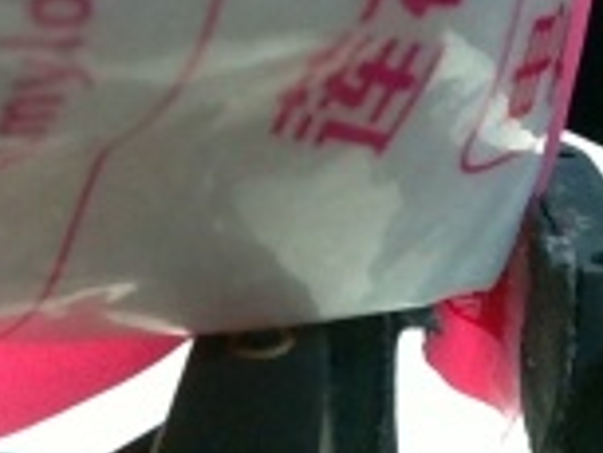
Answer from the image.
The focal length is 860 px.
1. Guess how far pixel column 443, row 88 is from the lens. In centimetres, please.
6.6 centimeters
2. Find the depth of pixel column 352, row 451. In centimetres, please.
8.8 centimeters
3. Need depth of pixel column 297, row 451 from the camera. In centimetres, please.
6.2 centimeters
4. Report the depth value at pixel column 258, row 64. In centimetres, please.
5.7 centimeters
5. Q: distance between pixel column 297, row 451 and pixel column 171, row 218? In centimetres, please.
1.9 centimeters
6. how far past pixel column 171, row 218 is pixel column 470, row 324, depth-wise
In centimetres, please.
3.1 centimeters
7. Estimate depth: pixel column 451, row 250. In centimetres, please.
7.9 centimeters
